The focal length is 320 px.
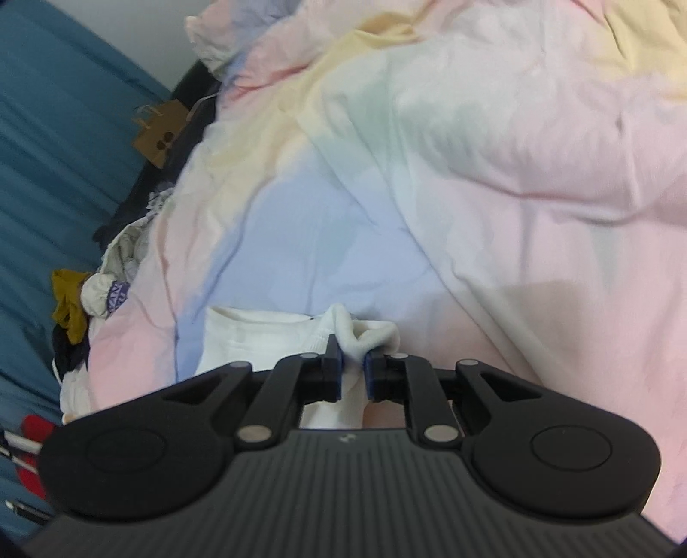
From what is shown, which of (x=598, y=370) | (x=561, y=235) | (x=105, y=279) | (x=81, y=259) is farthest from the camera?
(x=81, y=259)

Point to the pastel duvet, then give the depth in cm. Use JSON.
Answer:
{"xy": [472, 172], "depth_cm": 19.3}

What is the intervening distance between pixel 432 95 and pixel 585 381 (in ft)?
0.671

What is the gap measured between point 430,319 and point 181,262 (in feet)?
1.051

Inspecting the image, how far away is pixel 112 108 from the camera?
1.146 meters

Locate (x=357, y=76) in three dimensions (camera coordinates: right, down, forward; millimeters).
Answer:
(6, -171, 247)

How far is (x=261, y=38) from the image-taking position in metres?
0.476

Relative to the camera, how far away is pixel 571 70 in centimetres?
16.0

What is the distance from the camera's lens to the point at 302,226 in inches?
10.46

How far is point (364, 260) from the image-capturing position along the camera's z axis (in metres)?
0.225

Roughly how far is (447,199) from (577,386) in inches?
5.60

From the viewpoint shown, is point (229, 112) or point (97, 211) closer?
point (229, 112)

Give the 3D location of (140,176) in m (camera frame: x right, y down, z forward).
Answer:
(-1.035, -0.457, 1.281)

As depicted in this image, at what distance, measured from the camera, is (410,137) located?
0.215 meters

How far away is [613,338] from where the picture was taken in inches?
4.69

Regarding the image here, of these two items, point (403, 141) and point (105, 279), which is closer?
point (403, 141)

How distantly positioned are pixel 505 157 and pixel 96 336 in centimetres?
60.6

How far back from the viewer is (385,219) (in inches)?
8.93
